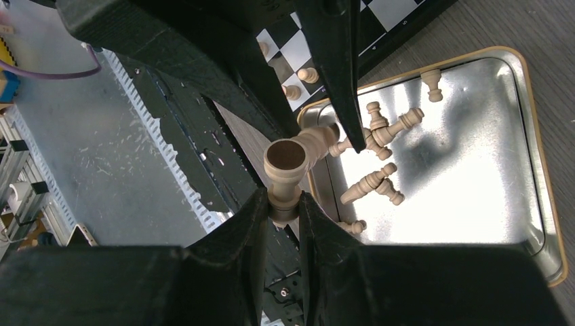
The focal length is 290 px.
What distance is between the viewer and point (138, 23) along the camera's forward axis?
0.08 meters

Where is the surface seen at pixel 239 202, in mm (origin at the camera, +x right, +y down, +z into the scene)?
(-71, 54, 413)

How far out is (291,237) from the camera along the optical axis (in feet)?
1.25

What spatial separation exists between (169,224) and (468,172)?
1.426 ft

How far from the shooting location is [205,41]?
0.10 meters

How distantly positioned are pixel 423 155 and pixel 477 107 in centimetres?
6.2

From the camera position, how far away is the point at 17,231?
2.397 ft

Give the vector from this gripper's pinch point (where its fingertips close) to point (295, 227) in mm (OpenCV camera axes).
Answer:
(11, 65, 227)

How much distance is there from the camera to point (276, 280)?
15.74 inches

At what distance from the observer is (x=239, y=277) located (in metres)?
0.08

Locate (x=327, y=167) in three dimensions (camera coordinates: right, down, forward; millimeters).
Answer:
(44, 4, 335)

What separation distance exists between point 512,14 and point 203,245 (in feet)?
0.99

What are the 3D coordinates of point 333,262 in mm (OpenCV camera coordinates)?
(9, 21, 62)

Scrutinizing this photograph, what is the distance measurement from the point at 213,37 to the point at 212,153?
1.071 feet

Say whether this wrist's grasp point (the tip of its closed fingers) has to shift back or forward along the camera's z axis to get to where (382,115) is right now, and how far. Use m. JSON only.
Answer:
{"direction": "forward", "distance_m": 0.148}

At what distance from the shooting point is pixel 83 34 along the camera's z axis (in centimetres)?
8.1

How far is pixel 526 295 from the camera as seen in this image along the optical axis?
0.101 feet

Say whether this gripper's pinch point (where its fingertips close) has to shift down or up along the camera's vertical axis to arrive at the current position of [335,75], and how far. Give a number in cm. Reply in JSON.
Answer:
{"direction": "up", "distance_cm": 5.2}

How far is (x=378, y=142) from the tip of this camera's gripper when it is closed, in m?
0.17

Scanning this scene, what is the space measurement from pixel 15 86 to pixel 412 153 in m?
0.84

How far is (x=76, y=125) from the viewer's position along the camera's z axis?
0.57 meters

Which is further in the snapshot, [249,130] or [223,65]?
[249,130]

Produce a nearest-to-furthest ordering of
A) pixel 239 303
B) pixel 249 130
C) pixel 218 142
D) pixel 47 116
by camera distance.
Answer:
pixel 239 303, pixel 249 130, pixel 218 142, pixel 47 116

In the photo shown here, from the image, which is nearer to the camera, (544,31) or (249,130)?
(544,31)

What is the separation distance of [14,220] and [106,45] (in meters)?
0.89

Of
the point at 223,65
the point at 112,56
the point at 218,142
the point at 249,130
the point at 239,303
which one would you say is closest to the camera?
the point at 239,303

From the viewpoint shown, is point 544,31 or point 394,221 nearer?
point 544,31
